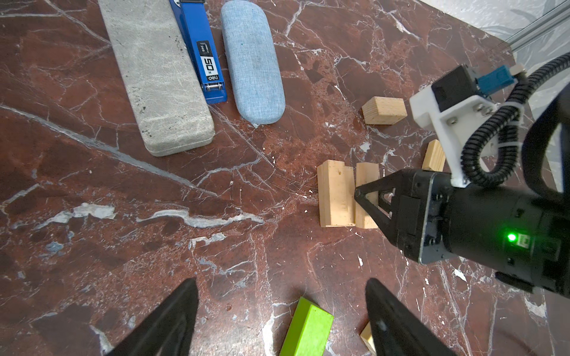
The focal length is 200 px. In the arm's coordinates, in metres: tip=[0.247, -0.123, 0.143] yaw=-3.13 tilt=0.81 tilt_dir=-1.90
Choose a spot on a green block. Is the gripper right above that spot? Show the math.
Green block: at (311, 323)
Spot straight below the gripper: (240, 263)
Gap right in the picture ≈ 0.070 m
Gap up in the picture ≈ -0.054 m
Picture right, in the arm's axes = (cos(yaw), sin(yaw)) = (cos(-3.13), sin(-3.13)) = (-1.000, -0.012)
Picture up, in the arm's axes = (-sin(yaw), cos(yaw)) = (0.012, -1.000)
Move = gap right × picture right + gap up × picture up = 0.070 × (-1.000, -0.012) + (-0.054) × (0.012, -1.000) = (-0.071, 0.053) m
Goal = tip + move = (0.247, -0.123) + (-0.071, 0.053) = (0.176, -0.070) m
Distance to move = √((-0.071)² + 0.053²) = 0.089 m
Lined up (within 0.02 m)? 0.089 ≥ 0.02, so no
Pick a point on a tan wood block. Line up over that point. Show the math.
Tan wood block: at (434, 161)
Spot straight below the gripper: (240, 263)
Gap right in the picture ≈ 0.314 m
Gap up in the picture ≈ 0.139 m
Picture right, in the arm's axes = (cos(yaw), sin(yaw)) = (cos(-3.13), sin(-3.13)) = (-1.000, -0.012)
Picture up, in the arm's axes = (-sin(yaw), cos(yaw)) = (0.012, -1.000)
Move = gap right × picture right + gap up × picture up = 0.314 × (-1.000, -0.012) + 0.139 × (0.012, -1.000) = (-0.312, -0.143) m
Goal = tip + move = (0.247, -0.123) + (-0.312, -0.143) = (-0.065, -0.266) m
Distance to move = √((-0.312)² + (-0.143)²) = 0.343 m
Lined up before moving (within 0.02 m)? 0.343 ≥ 0.02, so no
